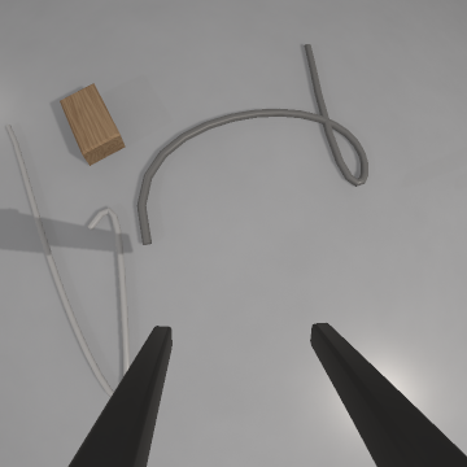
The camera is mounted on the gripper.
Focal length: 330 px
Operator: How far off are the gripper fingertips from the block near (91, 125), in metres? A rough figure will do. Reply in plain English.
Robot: The distance separating the block near (91, 125) from the fingertips is 0.17 m.
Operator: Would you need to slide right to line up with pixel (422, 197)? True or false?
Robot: true
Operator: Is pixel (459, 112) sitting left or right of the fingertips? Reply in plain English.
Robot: Measured against the claw, pixel (459, 112) lies right.
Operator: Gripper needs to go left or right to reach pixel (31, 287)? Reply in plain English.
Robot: To bring the tool in line with pixel (31, 287), nudge it left.
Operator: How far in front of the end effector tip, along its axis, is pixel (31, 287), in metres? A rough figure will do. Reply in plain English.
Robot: The forward distance from the fingertips along the gripper's axis to pixel (31, 287) is 0.09 m.
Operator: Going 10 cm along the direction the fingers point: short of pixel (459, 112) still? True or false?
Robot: true
